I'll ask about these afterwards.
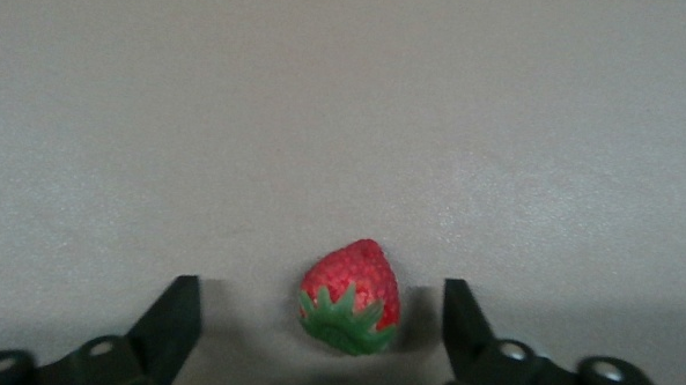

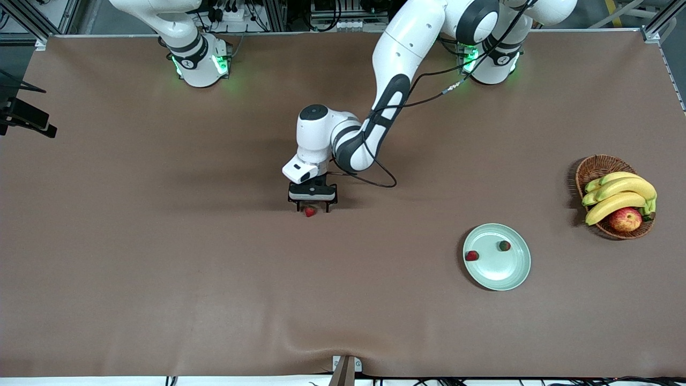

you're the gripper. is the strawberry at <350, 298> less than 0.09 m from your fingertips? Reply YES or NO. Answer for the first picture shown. YES.
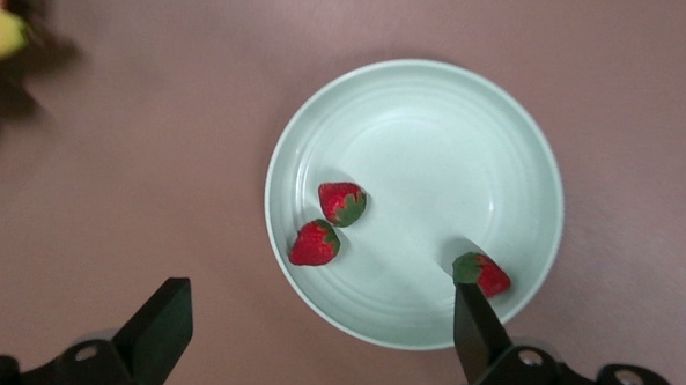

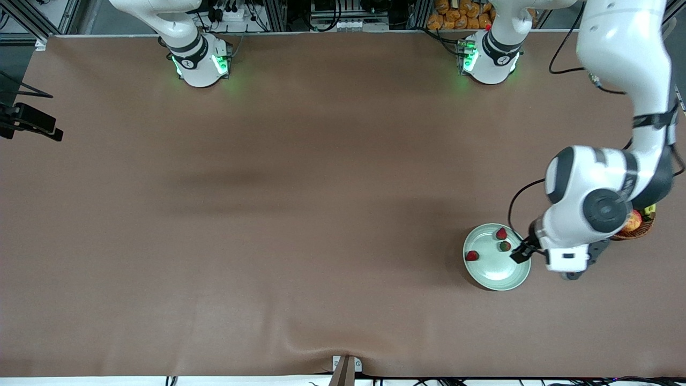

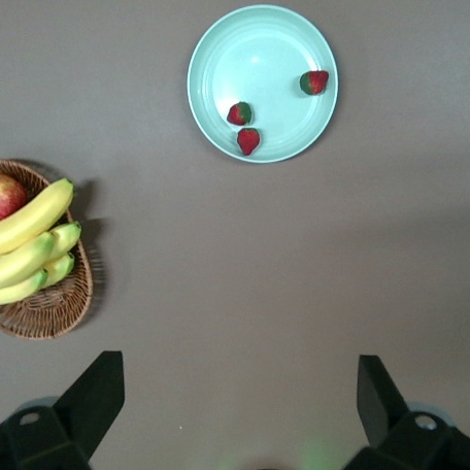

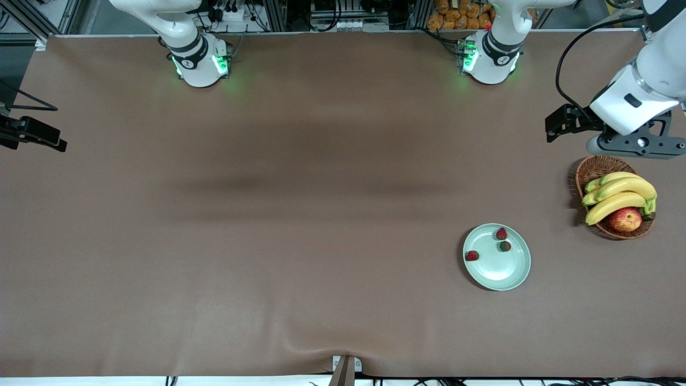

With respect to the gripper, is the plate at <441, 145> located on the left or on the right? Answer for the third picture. Right.
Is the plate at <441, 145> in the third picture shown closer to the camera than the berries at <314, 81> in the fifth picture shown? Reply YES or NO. YES.
